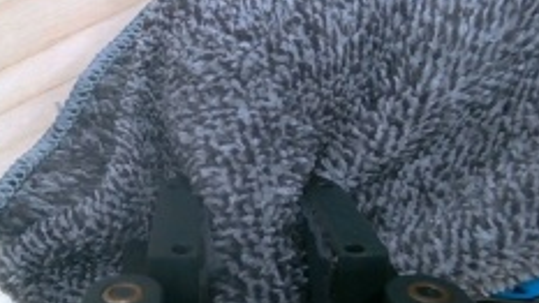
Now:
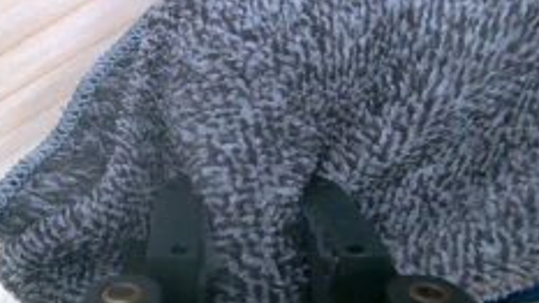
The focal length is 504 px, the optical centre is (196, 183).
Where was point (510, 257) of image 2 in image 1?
moved
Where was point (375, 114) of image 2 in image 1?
moved
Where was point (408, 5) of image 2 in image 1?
moved
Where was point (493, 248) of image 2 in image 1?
moved
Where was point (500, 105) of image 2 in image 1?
moved
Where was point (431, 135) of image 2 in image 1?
moved
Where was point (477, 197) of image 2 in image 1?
moved
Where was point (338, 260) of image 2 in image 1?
on the gripper
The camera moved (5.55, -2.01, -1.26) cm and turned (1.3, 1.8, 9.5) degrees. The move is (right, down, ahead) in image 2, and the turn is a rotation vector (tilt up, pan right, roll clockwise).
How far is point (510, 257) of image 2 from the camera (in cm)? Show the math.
In image 1: it moved, so can't triangulate
Depth ~ 8.7 cm
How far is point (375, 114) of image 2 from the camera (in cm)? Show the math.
In image 1: it moved, so can't triangulate
Depth ~ 9.2 cm
